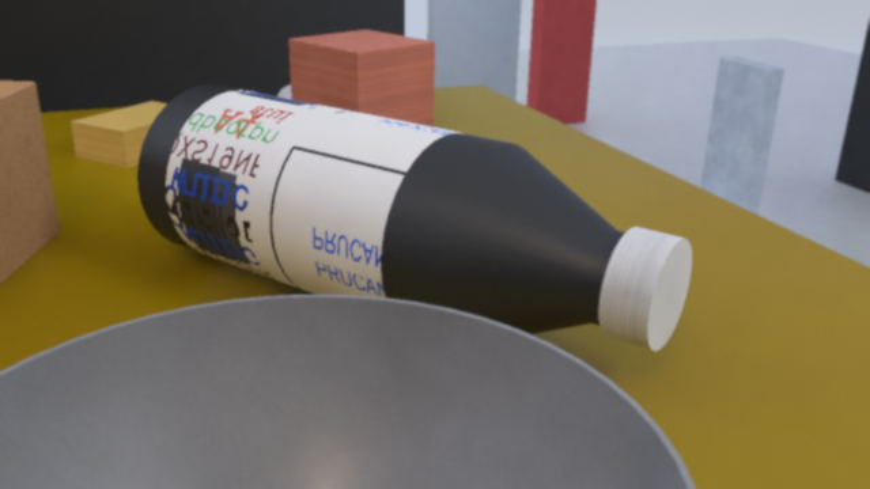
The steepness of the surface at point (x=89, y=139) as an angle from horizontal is 90°.
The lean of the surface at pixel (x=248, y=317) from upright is 6°.
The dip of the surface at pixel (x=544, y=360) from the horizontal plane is 84°.
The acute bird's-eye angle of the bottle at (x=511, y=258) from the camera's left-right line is 35°.
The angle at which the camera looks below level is 22°.
